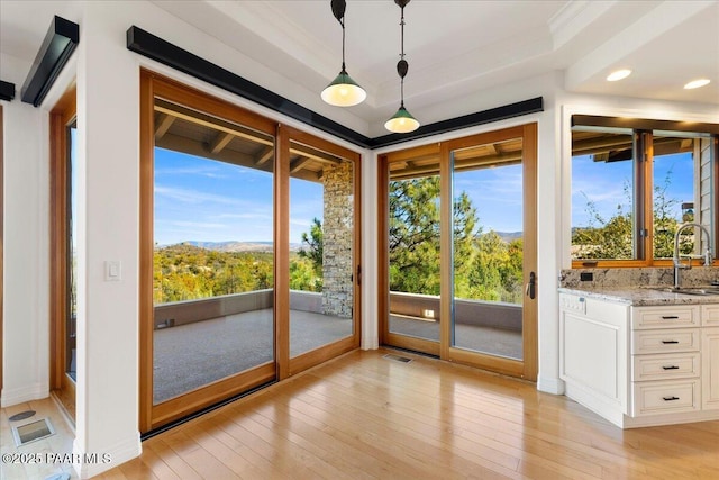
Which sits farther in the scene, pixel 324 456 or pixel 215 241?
pixel 215 241

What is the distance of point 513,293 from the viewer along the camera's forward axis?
11.4ft

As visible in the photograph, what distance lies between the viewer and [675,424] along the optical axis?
249 centimetres

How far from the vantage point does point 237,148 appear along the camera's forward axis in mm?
2982

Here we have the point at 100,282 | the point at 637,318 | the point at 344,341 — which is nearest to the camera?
the point at 100,282

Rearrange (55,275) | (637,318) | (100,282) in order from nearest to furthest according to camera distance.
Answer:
1. (100,282)
2. (637,318)
3. (55,275)

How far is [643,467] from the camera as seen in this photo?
2.01m

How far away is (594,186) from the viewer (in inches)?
129

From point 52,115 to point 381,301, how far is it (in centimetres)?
408

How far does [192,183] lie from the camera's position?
2.68 m

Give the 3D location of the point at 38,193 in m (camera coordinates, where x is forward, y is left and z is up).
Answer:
(2.94, 2.96, 0.43)

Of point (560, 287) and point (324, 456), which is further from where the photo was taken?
point (560, 287)

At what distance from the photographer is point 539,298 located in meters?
3.19

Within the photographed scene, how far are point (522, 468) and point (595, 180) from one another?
9.19ft

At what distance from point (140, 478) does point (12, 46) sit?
3584 millimetres

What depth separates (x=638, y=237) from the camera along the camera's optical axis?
3.30 metres

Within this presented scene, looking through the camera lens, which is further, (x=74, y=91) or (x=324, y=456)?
(x=74, y=91)

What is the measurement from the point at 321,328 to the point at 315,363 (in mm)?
418

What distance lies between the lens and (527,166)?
3293 millimetres

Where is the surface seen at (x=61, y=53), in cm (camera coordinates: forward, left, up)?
(223, 210, 131)

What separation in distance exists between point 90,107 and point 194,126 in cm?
76

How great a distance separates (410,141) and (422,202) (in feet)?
2.64

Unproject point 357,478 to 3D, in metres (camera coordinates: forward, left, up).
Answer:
(1.92, 0.01, -1.44)
